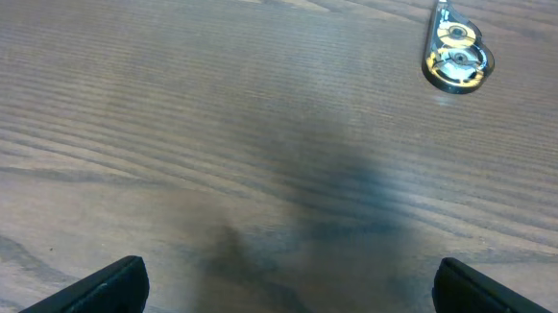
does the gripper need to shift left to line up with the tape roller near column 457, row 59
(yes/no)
No.
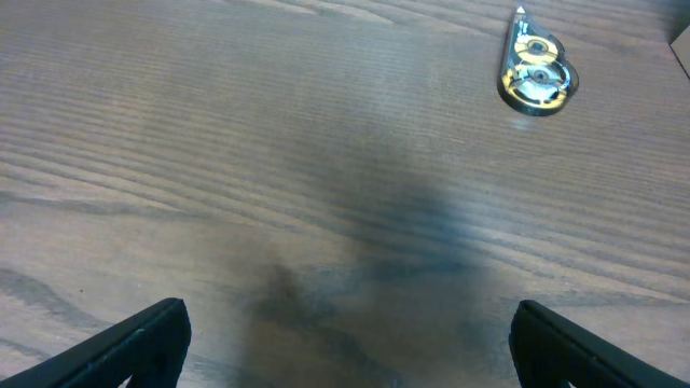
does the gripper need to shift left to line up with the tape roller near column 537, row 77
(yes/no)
No.
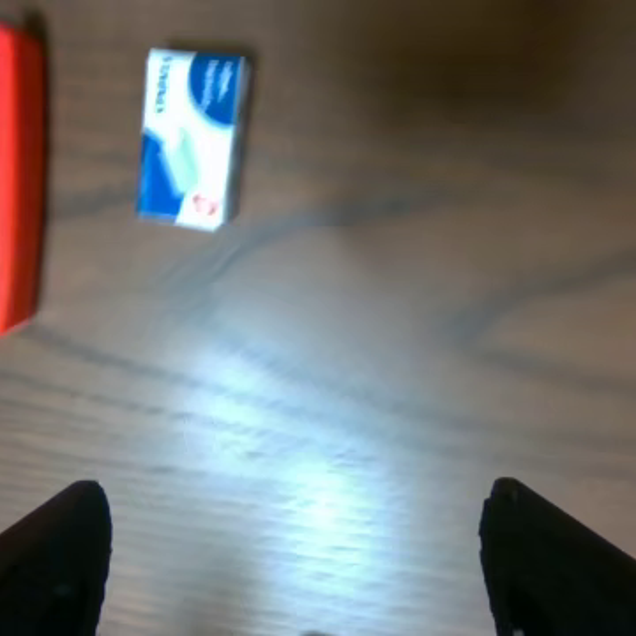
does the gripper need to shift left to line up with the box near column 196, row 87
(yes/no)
Yes.
